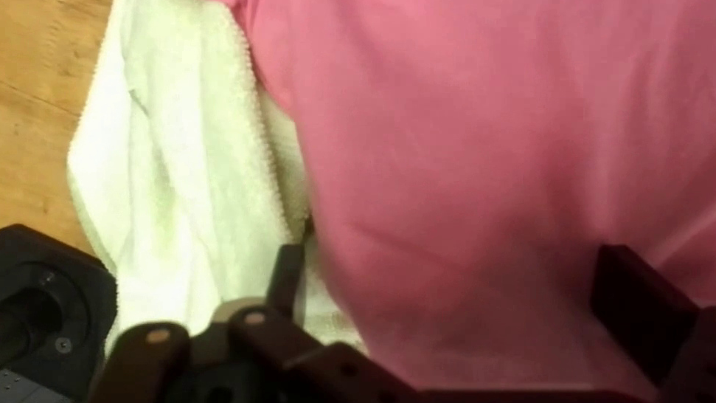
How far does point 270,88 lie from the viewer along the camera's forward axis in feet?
0.533

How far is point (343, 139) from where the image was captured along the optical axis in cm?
15.7

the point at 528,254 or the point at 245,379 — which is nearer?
the point at 245,379

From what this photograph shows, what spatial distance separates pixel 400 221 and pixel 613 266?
0.058 meters

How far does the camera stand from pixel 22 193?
28.6 cm

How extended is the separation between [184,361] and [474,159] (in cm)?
9.5

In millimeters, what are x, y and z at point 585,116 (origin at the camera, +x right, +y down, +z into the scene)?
(64, -24, 153)

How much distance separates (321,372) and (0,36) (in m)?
0.275

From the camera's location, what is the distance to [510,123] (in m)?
0.154

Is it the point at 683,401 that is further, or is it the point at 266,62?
the point at 266,62

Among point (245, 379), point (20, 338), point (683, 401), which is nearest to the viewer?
point (683, 401)

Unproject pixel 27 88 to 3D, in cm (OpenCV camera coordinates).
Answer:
(-16.9, -5.8, 27.3)

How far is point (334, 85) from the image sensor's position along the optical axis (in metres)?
0.156

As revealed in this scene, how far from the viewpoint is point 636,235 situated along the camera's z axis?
15.6 centimetres

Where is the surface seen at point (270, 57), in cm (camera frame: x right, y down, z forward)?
(-2.6, -4.3, 16.1)

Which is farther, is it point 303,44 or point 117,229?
point 117,229

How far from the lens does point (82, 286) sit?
28.4cm

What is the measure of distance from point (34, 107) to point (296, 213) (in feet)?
0.619

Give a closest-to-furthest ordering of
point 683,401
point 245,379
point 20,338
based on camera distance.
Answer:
1. point 683,401
2. point 245,379
3. point 20,338

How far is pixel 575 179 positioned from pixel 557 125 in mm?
16

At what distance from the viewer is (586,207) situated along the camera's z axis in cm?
15.6

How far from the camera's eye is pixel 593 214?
0.156 metres

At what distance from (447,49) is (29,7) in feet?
0.734
